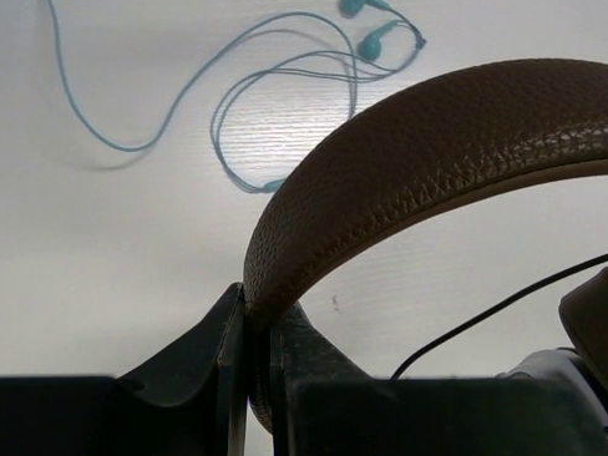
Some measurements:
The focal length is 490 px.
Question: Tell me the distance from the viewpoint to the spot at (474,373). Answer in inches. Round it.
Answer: Depth: 14 in.

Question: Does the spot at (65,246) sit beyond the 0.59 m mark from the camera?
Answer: no

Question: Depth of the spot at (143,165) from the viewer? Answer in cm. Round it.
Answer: It's roughly 32 cm from the lens.

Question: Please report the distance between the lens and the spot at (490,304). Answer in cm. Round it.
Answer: That's 37 cm.

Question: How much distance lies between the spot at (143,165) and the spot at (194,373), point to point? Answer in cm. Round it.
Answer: ~26 cm

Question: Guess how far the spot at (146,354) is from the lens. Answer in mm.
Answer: It's roughly 308 mm from the lens.

